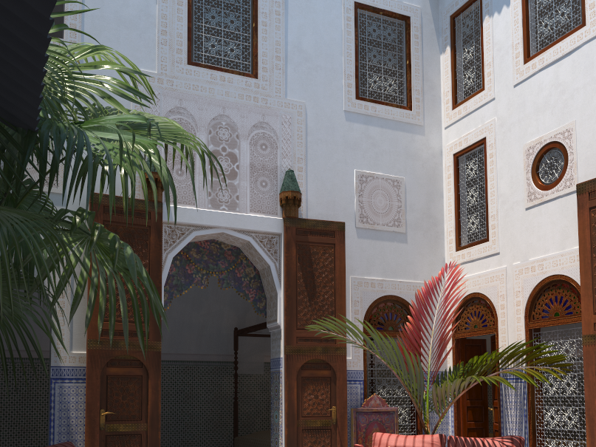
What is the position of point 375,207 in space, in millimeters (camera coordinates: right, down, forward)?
(735, -144, 6296)

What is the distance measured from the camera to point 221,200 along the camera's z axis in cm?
564

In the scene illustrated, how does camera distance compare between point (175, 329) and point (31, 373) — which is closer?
point (31, 373)

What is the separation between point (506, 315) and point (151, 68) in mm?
3662

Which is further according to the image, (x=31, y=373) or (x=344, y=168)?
(x=31, y=373)

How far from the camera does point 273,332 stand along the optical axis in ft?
18.9

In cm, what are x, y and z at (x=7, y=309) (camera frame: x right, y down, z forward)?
(-206, 60, 452)

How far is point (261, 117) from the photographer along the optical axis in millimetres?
6000

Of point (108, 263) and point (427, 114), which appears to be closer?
point (108, 263)

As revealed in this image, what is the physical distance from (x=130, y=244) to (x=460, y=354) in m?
3.26

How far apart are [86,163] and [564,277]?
362cm

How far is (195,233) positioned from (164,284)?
0.52 m

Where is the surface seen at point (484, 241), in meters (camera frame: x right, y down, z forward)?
(1.70, 0.17, 6.03)

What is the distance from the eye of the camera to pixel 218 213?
5.59 meters

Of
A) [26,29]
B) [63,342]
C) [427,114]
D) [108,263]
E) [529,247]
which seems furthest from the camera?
[427,114]

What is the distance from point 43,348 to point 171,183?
13.8ft

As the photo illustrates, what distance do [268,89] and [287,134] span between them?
42 cm

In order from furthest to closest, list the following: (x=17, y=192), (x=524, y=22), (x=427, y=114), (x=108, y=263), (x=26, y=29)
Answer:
1. (x=427, y=114)
2. (x=524, y=22)
3. (x=108, y=263)
4. (x=17, y=192)
5. (x=26, y=29)

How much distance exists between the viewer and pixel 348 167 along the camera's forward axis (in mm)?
6274

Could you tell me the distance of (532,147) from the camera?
5.65m

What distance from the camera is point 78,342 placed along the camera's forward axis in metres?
4.86

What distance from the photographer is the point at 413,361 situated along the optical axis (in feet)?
16.0

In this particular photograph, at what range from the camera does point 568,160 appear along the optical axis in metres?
5.28
